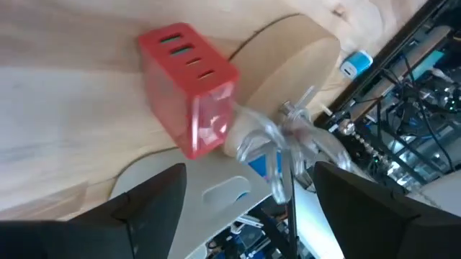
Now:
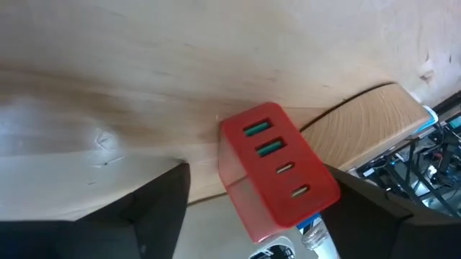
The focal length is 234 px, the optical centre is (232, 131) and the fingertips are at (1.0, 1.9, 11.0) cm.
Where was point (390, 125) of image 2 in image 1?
[295, 46]
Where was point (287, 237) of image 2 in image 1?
[244, 176]
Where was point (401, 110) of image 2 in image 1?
[304, 33]
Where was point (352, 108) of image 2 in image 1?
[263, 38]
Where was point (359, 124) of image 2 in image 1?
[270, 50]
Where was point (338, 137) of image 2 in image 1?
[255, 63]
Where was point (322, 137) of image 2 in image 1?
[243, 66]
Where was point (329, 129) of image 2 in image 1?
[247, 58]
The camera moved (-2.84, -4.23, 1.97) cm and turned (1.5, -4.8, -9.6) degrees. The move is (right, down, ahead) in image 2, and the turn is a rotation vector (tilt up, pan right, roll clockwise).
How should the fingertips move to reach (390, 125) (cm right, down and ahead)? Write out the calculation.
Same point in image 1: (295, 46)
Lens distortion: small
Without the rotation = (295, 46) rotated by (-1.5, 4.8, 9.6) degrees = (329, 64)
Shift in x = 329 - 390 = -61 px
Pixels from centre = 329 - 232 = 97 px
Depth = (focal length · move right - pixels from centre · move ahead) / shift = (234 · (-2.84) - 97 · 1.97) / (-61) = (-664.56 - 191.09) / (-61) = -855.65 / (-61) = 14.0 cm
Right of the camera ≈ 9.6 cm
Down from the camera ≈ -0.4 cm
From the fingertips = (right, down, depth) - fingertips = (9.6, -0.4, 14.0) - (1.0, 1.9, 11.0) = (8.6, -2.3, 3.0) cm
Is that point where the fingertips would close? no
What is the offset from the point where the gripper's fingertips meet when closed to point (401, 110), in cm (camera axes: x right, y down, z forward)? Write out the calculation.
Same point in image 1: (304, 33)
Lens distortion: small
Without the rotation = (304, 33) rotated by (-1.5, 4.8, 9.6) degrees = (341, 52)
Shift in x = 341 - 401 = -60 px
Pixels from centre = 341 - 232 = 109 px
Depth = (focal length · move right - pixels from centre · move ahead) / shift = (234 · (-2.84) - 109 · 1.97) / (-60) = (-664.56 - 214.73) / (-60) = -879.29 / (-60) = 14.7 cm
Right of the camera ≈ 10.8 cm
Down from the camera ≈ -1.4 cm
From the fingertips = (right, down, depth) - fingertips = (10.8, -1.4, 14.7) - (1.0, 1.9, 11.0) = (9.8, -3.3, 3.7) cm
Is that point where the fingertips would close? no
